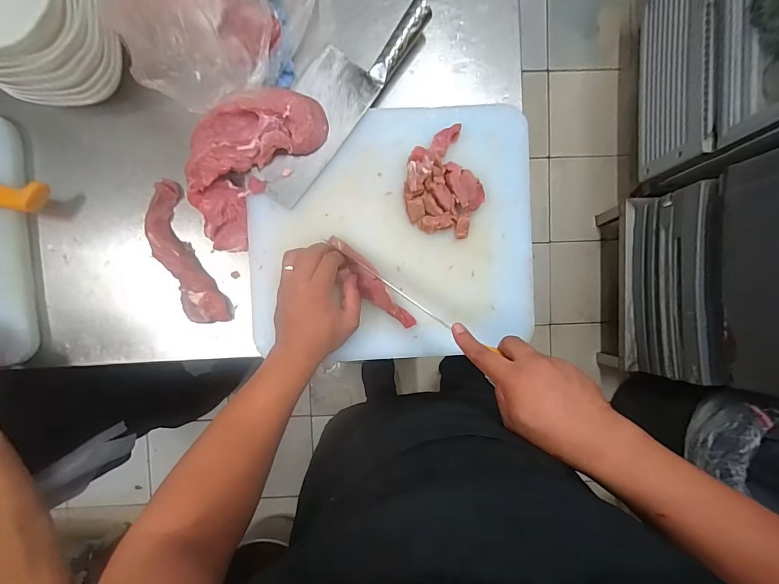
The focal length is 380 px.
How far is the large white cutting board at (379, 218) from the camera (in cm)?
52.5
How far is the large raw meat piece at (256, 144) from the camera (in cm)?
51.4
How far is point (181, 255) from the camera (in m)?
0.53
